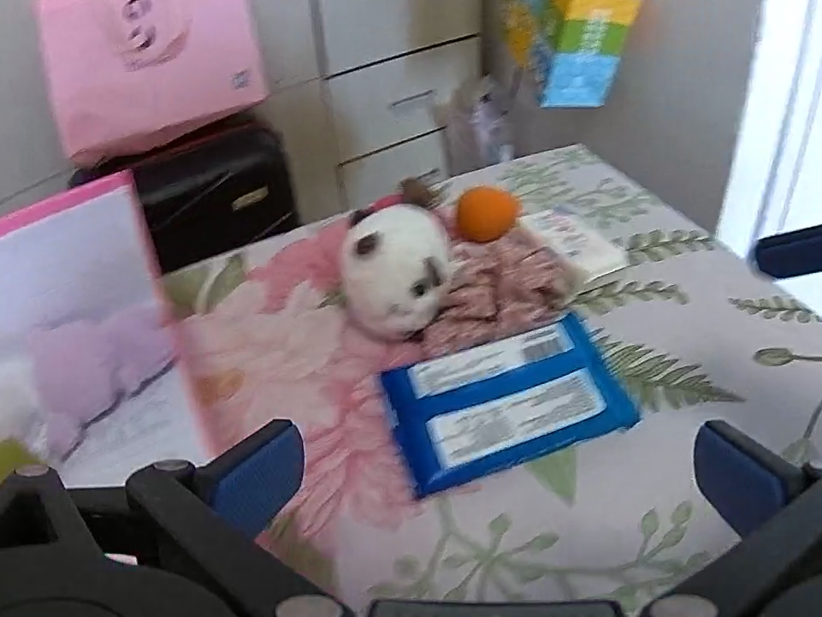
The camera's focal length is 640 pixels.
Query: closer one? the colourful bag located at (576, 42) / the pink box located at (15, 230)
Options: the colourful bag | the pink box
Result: the pink box
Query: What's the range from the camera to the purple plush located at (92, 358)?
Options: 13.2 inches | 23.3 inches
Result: 13.2 inches
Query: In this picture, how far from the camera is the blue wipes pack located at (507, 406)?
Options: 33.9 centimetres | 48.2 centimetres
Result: 33.9 centimetres
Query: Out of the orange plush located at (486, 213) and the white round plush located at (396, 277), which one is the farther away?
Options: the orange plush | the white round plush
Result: the orange plush
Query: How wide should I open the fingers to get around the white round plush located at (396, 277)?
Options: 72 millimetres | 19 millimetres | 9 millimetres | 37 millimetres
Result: 72 millimetres
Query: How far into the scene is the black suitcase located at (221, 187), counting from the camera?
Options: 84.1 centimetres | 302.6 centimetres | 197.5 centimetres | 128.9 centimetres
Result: 84.1 centimetres
